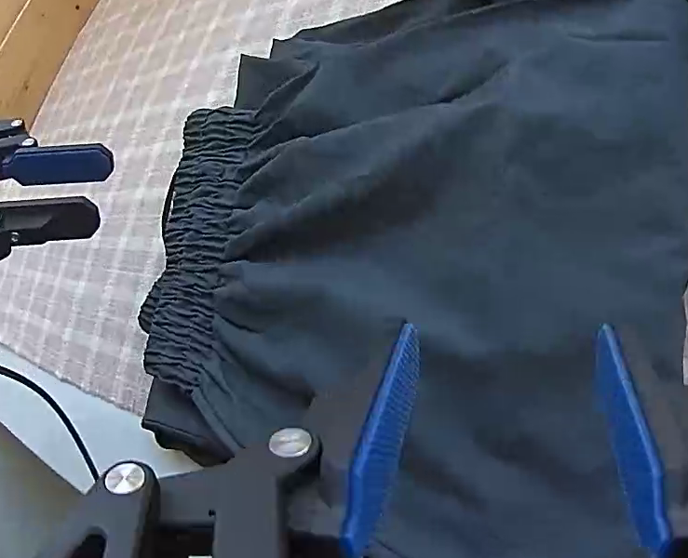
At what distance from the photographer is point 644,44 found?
0.627 ft

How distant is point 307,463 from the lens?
0.280 ft

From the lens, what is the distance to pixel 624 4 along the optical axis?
0.203m

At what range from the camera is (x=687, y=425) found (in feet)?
0.257

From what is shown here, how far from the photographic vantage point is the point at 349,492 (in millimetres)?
82

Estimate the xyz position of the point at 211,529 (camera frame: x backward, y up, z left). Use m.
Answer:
(-0.078, -0.037, 0.021)

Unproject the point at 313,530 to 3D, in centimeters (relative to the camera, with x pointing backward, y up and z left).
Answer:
(-7.6, -3.5, 0.6)

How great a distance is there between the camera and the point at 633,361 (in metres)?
0.096

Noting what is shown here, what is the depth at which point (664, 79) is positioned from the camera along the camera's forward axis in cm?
18.6

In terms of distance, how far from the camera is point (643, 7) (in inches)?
7.81

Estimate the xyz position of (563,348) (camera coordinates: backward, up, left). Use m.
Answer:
(-0.184, -0.025, -0.073)

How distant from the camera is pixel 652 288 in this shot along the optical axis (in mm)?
177
